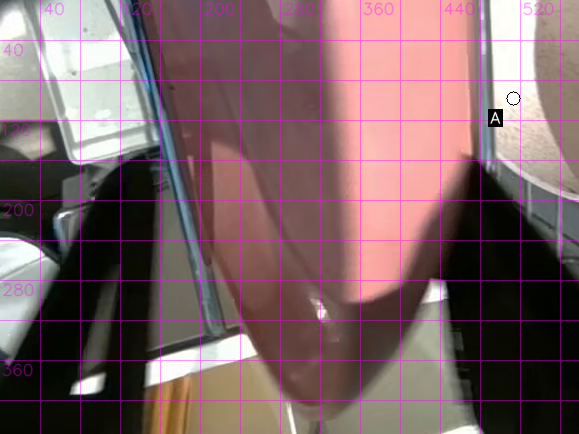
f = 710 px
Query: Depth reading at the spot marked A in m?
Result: I'd estimate 0.238 m.
